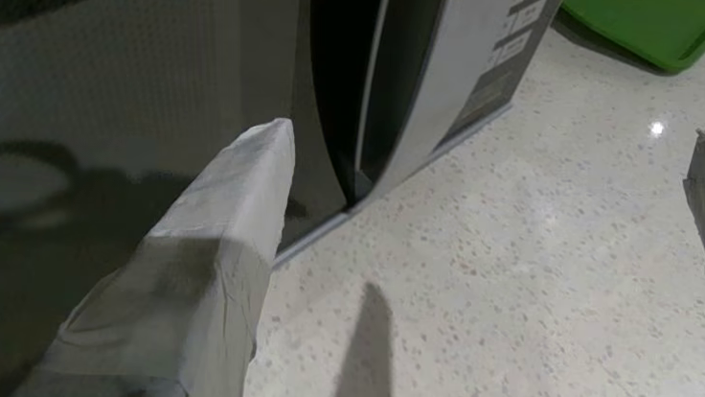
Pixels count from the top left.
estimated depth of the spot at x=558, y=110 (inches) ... 16.0
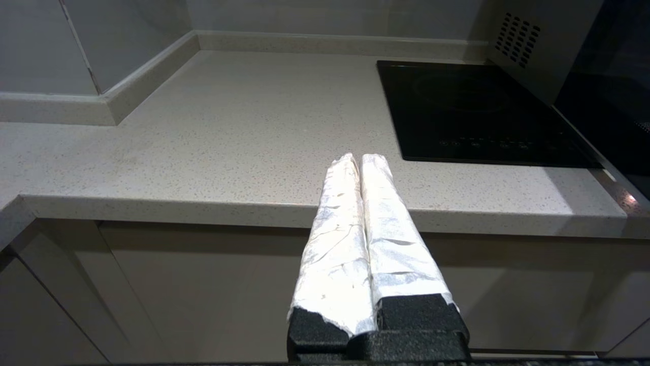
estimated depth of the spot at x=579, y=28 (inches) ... 20.3
